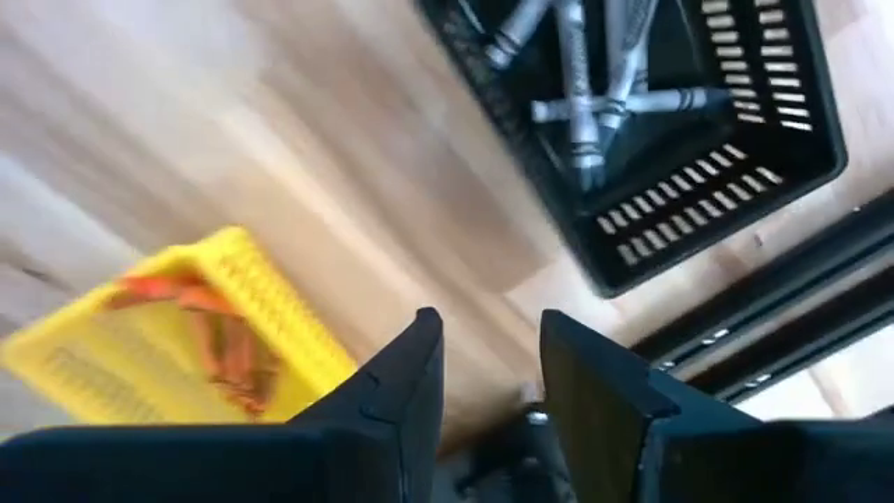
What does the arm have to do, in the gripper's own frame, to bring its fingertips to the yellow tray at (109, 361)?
Left 19.5 cm / down 8.2 cm / forward 10.6 cm
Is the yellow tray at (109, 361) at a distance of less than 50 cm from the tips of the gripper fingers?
Yes
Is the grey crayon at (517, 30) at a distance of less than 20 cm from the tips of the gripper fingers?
Yes
